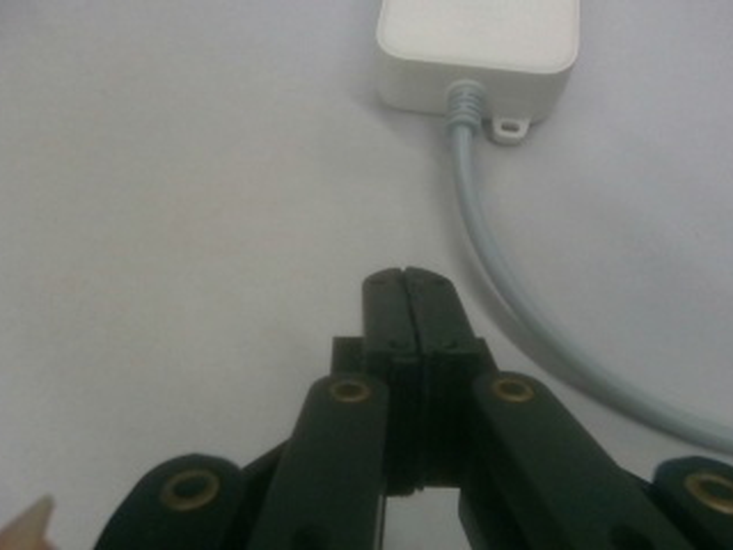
- The surface at [1, 186] — depth? Use cm.
= 19.2
- The surface at [88, 287] — depth? Use cm.
= 17.7
- The surface at [26, 399] — depth? Use cm.
= 16.4
- The surface at [390, 211] — depth? Use cm.
= 18.3
- The surface at [152, 360] — depth? Use cm.
= 16.7
- The surface at [358, 95] — depth? Use cm.
= 20.2
- Estimate the distance between the camera and the surface at [658, 136]. Use cm.
= 19.1
